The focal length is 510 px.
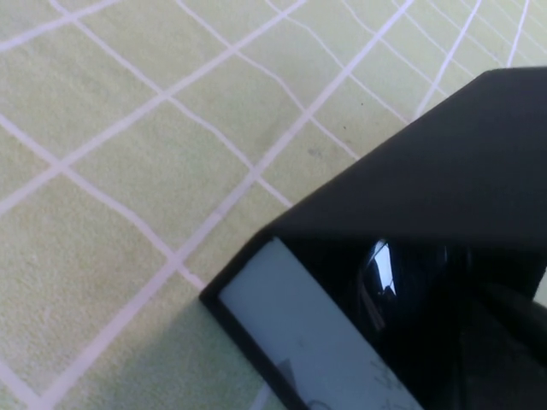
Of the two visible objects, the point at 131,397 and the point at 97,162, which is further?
the point at 97,162

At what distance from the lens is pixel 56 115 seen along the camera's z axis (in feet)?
0.473

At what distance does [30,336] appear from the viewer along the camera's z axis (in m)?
0.111

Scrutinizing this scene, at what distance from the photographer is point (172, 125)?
0.534ft

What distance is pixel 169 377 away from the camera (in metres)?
0.121

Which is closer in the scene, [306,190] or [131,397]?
[131,397]

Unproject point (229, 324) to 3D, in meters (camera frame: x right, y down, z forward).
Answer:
(-0.010, 0.028, 0.131)

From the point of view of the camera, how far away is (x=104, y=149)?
14.6 cm

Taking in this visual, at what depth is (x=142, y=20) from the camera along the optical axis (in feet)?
0.605

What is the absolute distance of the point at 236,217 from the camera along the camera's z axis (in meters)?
0.156

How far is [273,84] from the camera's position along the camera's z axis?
0.202m

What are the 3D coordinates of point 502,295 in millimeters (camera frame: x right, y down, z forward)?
(44, 16, 99)

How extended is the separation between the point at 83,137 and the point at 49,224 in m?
0.030

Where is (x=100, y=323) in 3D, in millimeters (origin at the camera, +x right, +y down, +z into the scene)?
(-39, 26, 120)

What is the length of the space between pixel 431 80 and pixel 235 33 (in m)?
0.113

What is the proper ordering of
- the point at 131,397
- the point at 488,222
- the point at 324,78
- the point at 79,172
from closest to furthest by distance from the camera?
the point at 488,222
the point at 131,397
the point at 79,172
the point at 324,78

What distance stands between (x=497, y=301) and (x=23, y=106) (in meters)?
0.126

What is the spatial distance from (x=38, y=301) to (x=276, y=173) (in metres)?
0.087

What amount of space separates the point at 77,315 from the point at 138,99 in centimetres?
7.4

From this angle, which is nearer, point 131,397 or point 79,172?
point 131,397

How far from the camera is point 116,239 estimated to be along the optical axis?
132 millimetres

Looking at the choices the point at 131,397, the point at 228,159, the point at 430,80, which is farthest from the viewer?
the point at 430,80

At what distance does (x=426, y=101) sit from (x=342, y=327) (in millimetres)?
179
